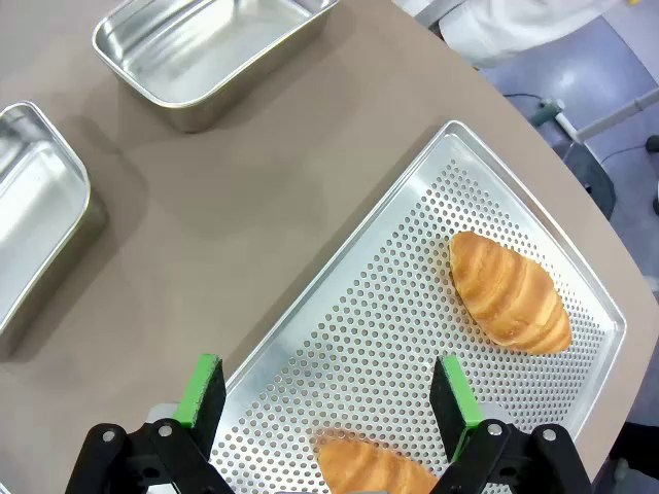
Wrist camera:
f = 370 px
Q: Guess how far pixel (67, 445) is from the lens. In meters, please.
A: 0.209 m
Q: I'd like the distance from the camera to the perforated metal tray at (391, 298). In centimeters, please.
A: 27.7 cm
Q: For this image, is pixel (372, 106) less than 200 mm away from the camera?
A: no
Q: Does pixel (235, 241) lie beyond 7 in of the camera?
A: yes
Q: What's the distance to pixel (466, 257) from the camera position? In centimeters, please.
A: 26.7 cm
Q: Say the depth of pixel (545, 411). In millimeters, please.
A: 292 mm
